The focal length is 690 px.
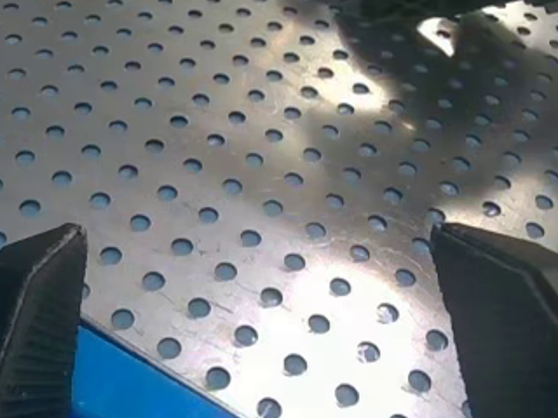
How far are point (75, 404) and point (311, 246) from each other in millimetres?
126

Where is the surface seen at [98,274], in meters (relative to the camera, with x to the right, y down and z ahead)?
(-0.053, 0.019, 0.196)

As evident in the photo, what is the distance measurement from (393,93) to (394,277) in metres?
0.092

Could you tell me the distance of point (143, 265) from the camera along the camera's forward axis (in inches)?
7.92

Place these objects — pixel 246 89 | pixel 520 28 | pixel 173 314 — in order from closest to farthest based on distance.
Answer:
pixel 173 314 < pixel 246 89 < pixel 520 28

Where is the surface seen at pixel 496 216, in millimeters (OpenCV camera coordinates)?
(72, 3, 243)

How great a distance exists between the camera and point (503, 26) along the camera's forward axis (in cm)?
32.7

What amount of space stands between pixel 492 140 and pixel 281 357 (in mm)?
131

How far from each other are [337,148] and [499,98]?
0.082m

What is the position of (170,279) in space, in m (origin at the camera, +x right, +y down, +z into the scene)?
(-0.032, 0.021, 0.200)

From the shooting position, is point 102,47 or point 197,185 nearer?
point 197,185

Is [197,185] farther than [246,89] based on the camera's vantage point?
No

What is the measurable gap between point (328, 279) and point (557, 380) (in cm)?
13.8

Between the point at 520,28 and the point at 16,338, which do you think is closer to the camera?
the point at 16,338

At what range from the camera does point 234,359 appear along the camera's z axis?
0.187 metres

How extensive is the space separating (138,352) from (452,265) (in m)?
0.105

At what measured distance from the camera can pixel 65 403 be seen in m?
0.091

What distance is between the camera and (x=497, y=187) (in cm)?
25.5

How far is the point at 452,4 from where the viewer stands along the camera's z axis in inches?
11.52

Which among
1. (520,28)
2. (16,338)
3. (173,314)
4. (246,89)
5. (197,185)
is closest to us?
(16,338)

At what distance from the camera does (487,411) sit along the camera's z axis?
0.092 metres

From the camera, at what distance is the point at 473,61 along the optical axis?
303mm

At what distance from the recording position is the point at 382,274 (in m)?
0.217
